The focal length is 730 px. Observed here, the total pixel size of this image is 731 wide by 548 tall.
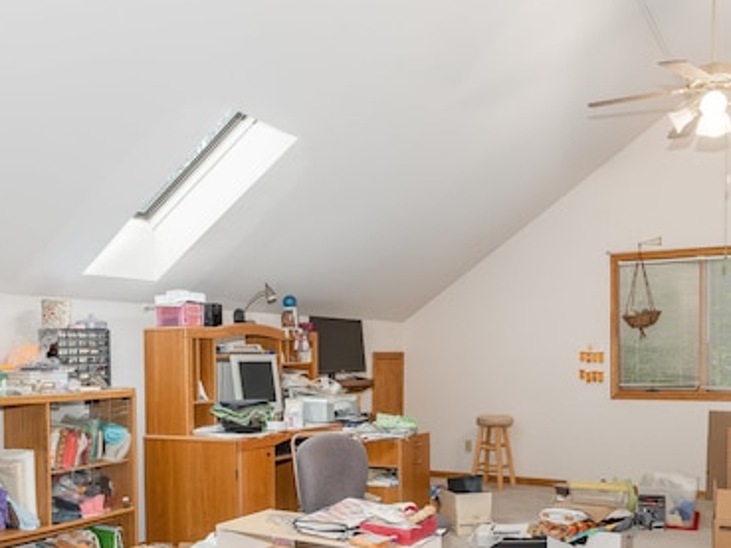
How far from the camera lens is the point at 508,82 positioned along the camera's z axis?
14.3ft

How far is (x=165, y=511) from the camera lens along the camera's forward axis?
4.41 metres

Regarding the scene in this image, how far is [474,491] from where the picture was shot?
205 inches

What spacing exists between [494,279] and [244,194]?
3366mm

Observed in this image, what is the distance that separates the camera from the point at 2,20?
104 inches

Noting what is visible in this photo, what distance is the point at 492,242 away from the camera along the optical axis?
6794 mm

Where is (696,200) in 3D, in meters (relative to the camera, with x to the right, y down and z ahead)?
(2.82, -0.62, 6.04)

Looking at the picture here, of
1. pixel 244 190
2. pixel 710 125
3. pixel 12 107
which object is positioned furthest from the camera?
pixel 244 190

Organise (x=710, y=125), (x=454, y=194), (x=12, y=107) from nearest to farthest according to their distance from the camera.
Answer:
(x=12, y=107)
(x=710, y=125)
(x=454, y=194)

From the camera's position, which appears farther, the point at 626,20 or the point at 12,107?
the point at 626,20

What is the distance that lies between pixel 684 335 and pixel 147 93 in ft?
15.6

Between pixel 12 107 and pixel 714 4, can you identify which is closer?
pixel 12 107

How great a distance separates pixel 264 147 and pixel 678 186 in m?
3.76

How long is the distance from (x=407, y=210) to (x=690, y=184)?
2.59 metres

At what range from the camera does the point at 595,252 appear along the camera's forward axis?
648cm

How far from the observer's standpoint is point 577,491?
4960 millimetres

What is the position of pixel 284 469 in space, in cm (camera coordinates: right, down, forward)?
(-57, 141, 520)

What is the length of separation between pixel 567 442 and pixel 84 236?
447cm

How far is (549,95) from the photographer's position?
4.77 meters

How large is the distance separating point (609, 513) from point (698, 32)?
10.4ft

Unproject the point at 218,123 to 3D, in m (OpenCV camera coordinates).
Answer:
(-0.69, -0.71, 3.67)

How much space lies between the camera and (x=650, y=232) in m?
6.23

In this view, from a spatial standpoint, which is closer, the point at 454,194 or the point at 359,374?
the point at 454,194
